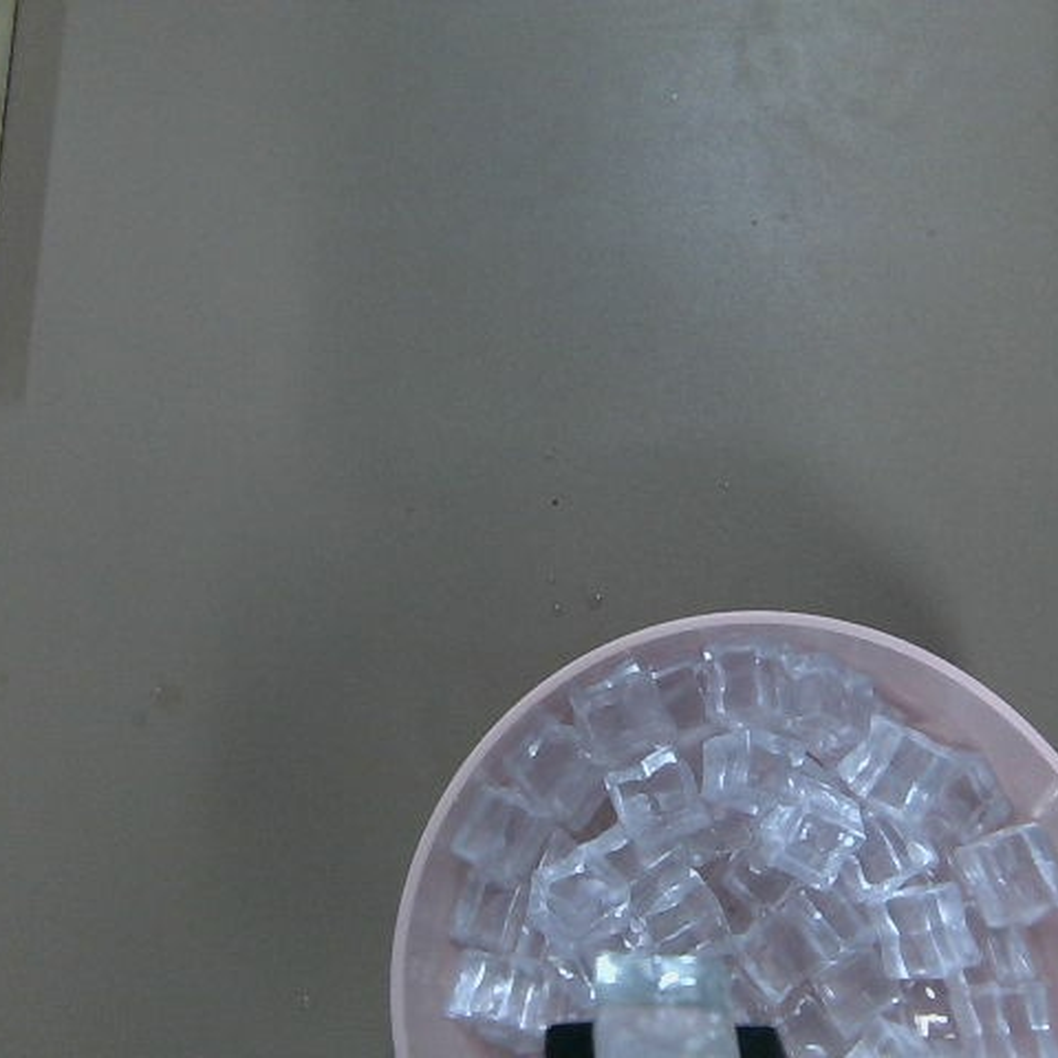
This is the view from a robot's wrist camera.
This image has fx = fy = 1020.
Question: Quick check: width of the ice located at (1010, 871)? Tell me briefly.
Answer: The width of the ice located at (1010, 871) is 1.1 in.

